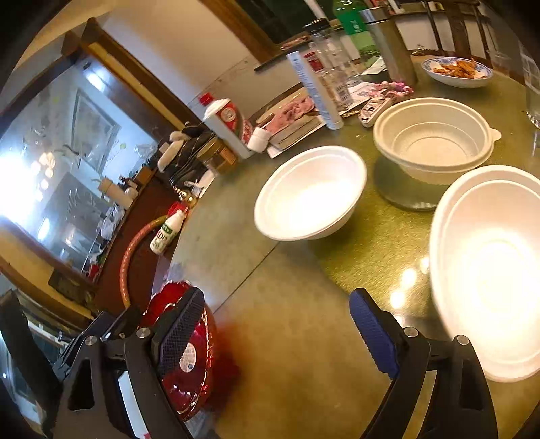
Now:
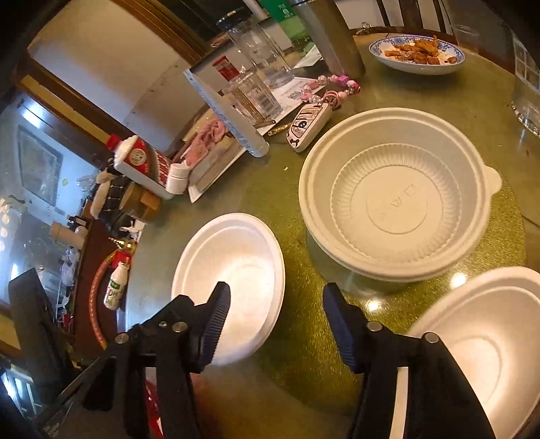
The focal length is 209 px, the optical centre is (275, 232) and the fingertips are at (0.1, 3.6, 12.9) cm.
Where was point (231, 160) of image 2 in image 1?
[312, 130]
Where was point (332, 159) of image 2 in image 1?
[395, 123]
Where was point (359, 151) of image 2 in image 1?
[412, 123]
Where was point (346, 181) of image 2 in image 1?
[403, 140]
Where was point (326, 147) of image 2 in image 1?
[391, 114]
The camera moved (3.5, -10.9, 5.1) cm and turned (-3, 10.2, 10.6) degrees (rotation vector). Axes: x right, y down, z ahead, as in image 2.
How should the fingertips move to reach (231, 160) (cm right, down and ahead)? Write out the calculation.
Same point in image 1: (312, 130)
Lens distortion: too large to triangulate
Depth by eye ≈ 31.4 cm
Right of the camera ≈ -7.0 cm
Down from the camera ≈ -11.4 cm
From the fingertips = (right, down, depth) - fingertips = (-7.0, -11.4, 31.4) - (0.1, 3.6, 12.9) = (-7.1, -15.0, 18.5) cm
Would closing now pinch that exact spot? no
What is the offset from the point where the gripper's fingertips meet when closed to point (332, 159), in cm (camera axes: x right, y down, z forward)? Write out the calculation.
Same point in image 1: (395, 123)
Lens distortion: too large to triangulate
Depth by eye ≈ 17.1 cm
Right of the camera ≈ 5.0 cm
Down from the camera ≈ -6.4 cm
From the fingertips = (right, down, depth) - fingertips = (5.0, -6.4, 17.1) - (0.1, 3.6, 12.9) = (4.9, -10.0, 4.2) cm
Would closing now pinch that exact spot? no
